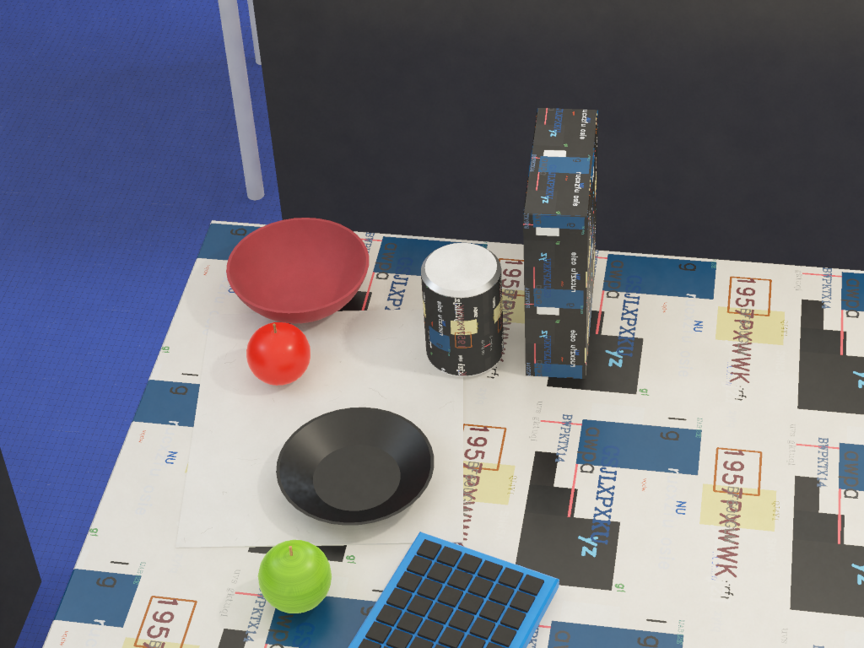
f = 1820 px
**Question:** How far is the can at (462, 309) from where the picture was taken? (in m) Number only.
**Answer:** 1.65

**Question:** Can you tell how far the box at (560, 242) is from the camera? (in m) Number only.
**Answer:** 1.60

**Question:** Has the plate at (355, 466) got more than 0.8 m of space between it and the camera? True or false?
**Answer:** true

**Question:** Answer this for the image: the surface at (16, 243) closer to the camera than the bowl at (298, 269)? True or false?
**Answer:** false

**Question:** I want to know how far the surface at (513, 231) is from the camera. (in m) Number only.
**Answer:** 2.20

**Question:** How far off is the surface at (731, 612) from whoever took this picture? (in m) Number only.
**Answer:** 1.51

